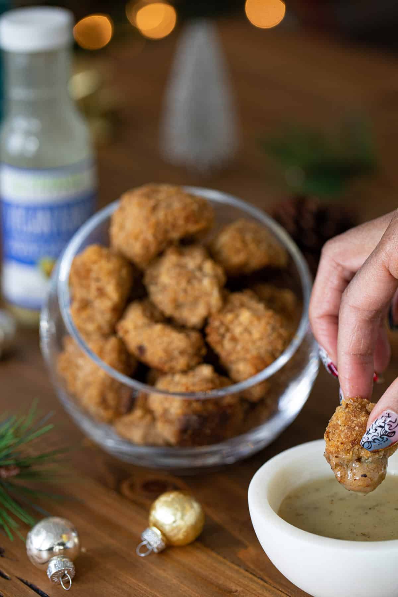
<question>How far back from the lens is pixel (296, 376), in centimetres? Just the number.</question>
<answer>63.2</answer>
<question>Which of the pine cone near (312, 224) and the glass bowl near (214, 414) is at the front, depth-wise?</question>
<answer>glass bowl</answer>
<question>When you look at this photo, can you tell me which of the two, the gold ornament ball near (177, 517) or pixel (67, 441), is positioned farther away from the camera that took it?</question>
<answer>pixel (67, 441)</answer>
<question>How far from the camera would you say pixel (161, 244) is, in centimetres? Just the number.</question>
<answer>65.1</answer>
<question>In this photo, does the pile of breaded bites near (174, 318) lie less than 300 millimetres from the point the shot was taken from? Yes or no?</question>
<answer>no</answer>
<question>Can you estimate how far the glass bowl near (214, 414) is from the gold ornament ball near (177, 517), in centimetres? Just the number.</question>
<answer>5.7</answer>
